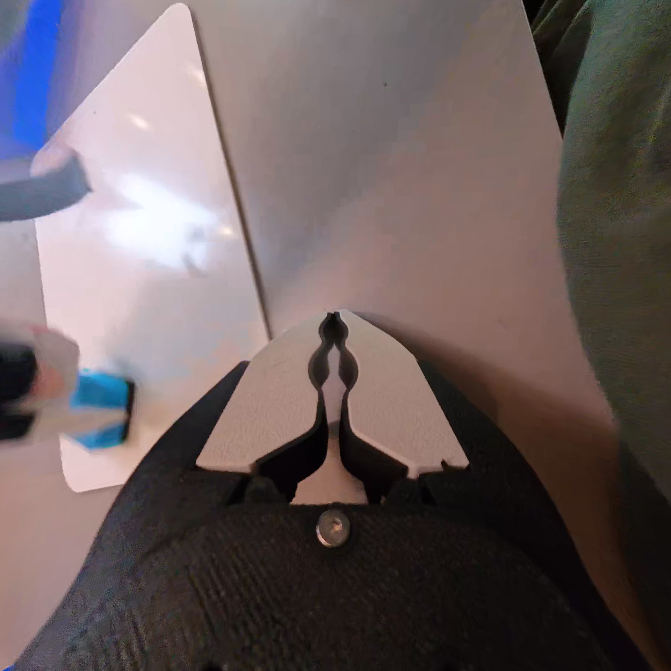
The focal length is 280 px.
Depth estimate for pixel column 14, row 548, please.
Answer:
270mm
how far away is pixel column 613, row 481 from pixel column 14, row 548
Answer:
467mm
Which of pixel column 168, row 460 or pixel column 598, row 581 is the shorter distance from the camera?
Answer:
pixel column 168, row 460
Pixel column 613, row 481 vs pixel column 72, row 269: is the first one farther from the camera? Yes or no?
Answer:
no
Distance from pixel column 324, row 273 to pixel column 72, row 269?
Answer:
245mm
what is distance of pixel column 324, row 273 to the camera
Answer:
151mm
